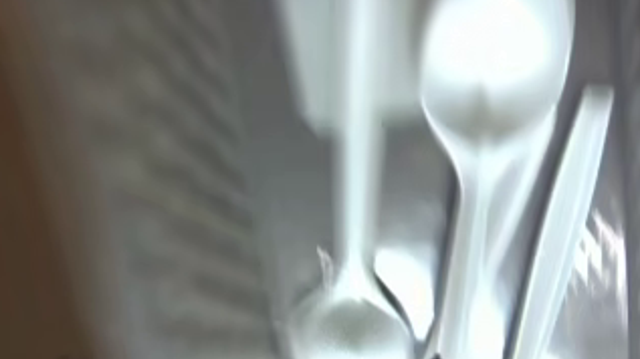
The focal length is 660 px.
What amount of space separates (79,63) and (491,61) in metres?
0.124

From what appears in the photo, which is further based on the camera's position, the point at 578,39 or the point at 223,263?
the point at 223,263

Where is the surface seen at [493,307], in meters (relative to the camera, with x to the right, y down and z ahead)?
(0.054, 0.040, 0.212)

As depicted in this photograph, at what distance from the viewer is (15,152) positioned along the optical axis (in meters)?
0.210

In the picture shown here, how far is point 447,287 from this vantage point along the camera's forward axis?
0.694 feet

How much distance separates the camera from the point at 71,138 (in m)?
0.207

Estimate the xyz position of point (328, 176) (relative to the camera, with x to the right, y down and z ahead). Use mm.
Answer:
(2, -1, 204)

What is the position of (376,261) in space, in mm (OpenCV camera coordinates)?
(17, 26, 211)

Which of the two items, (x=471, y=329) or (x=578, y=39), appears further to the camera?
(x=471, y=329)

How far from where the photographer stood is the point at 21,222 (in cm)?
21.7

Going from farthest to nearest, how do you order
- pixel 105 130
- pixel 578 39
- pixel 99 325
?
pixel 99 325, pixel 105 130, pixel 578 39

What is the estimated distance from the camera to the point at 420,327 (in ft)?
0.710

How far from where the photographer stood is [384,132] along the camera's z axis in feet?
0.650

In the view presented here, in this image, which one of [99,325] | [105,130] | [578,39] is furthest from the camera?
[99,325]

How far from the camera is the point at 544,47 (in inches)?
7.35

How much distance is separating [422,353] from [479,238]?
44 millimetres

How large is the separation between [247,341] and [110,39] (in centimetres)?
11.0

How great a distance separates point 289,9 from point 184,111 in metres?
0.046

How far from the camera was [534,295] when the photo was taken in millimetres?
210

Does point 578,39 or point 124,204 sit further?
point 124,204

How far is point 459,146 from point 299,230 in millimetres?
56

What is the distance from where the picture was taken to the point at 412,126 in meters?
0.197

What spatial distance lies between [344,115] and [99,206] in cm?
8.7
